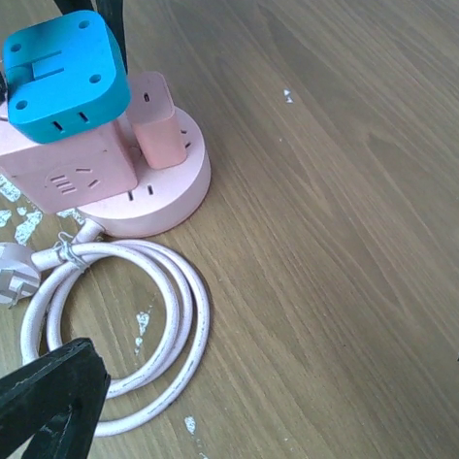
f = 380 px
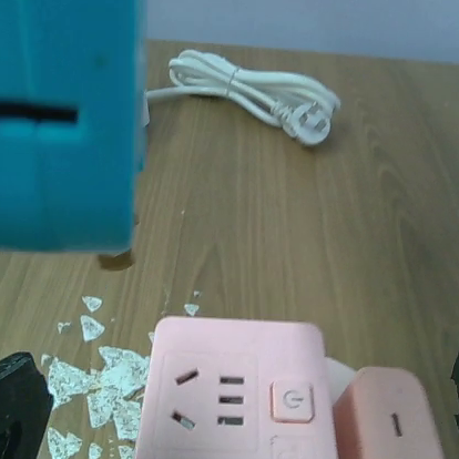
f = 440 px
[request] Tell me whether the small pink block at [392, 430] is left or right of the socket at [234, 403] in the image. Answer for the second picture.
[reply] right
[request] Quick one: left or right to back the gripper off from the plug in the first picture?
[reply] right
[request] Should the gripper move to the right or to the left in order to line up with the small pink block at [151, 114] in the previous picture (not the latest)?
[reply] left
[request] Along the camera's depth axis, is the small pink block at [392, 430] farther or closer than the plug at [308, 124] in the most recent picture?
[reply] closer
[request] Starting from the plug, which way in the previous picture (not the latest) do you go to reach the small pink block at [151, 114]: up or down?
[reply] up
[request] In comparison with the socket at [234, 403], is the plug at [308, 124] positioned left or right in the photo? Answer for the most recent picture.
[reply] right
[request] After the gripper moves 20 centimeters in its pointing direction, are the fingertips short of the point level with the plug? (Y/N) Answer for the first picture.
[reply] N
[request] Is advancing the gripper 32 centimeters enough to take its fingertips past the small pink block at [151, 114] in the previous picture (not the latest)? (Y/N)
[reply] Y
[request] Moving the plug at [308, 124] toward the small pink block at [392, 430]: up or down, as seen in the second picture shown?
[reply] down
